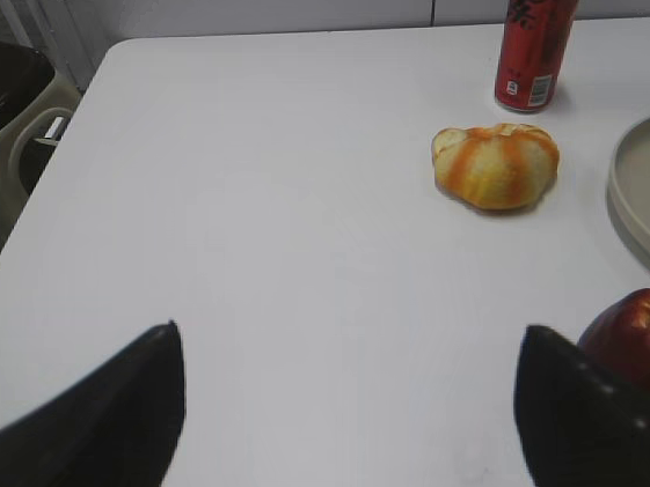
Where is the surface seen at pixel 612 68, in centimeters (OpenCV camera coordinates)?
(29.1, -17.7, 56.8)

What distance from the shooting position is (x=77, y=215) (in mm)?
477

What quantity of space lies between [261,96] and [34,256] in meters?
0.258

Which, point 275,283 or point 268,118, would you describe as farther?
point 268,118

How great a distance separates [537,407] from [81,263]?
40.3cm

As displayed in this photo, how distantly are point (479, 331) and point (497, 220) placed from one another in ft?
0.342

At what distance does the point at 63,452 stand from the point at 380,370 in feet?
0.998

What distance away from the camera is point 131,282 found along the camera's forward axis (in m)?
0.427

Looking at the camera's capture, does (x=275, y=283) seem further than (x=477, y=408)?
Yes

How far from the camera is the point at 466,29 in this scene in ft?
2.090

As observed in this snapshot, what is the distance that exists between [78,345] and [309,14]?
438mm

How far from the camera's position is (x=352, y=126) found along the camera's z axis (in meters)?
0.533

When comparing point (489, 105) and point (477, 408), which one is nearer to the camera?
point (477, 408)

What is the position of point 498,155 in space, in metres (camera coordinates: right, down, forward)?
(0.132, -0.067, 0.429)

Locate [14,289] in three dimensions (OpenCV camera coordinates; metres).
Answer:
(-0.228, 0.034, 0.430)

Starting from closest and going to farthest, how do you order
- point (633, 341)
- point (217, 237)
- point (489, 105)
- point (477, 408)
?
1. point (633, 341)
2. point (477, 408)
3. point (217, 237)
4. point (489, 105)

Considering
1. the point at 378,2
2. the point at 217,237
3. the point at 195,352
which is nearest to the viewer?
the point at 195,352

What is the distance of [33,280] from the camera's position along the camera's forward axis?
43.4cm

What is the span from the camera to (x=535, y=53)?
0.487 m

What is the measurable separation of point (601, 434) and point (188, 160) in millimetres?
471

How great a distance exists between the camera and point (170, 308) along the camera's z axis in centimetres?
40.9

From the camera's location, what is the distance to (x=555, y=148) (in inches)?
17.66

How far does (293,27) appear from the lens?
2.136 feet
